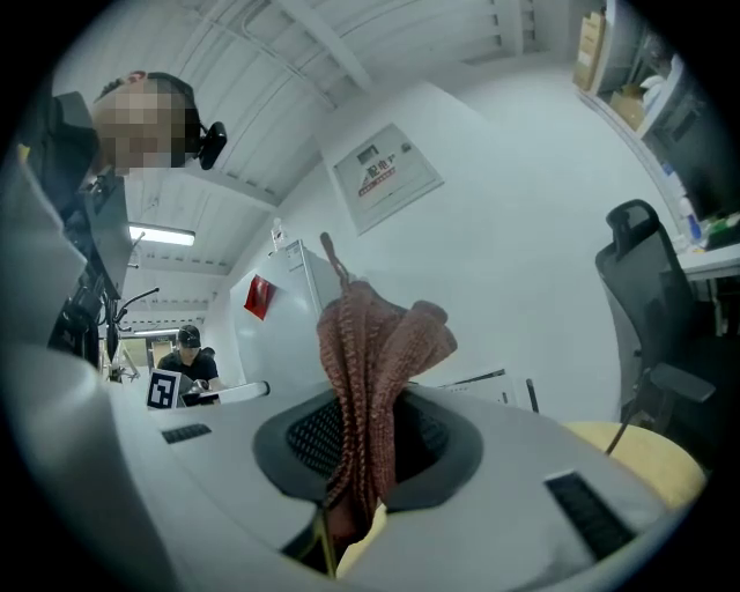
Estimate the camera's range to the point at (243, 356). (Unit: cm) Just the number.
66.0

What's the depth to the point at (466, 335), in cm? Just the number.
58.9

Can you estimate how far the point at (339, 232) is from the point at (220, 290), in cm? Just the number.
319.7

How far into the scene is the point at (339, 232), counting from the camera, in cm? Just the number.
91.3

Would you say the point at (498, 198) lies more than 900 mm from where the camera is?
no

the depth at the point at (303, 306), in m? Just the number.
0.561

